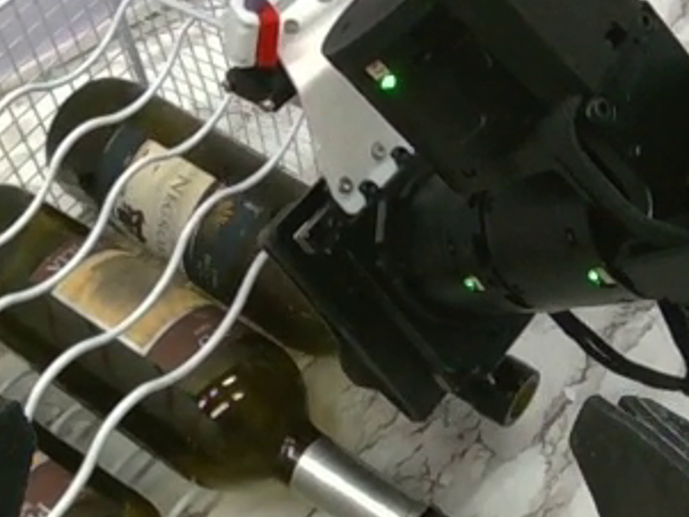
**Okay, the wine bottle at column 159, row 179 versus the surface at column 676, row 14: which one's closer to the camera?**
The wine bottle at column 159, row 179.

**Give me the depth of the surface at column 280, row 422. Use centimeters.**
43.1 cm.

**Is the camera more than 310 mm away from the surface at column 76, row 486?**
Yes.

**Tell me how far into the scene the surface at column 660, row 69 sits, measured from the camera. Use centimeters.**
27.0 cm.

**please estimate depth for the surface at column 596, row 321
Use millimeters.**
516 mm.

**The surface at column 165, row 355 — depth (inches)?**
17.0 in.

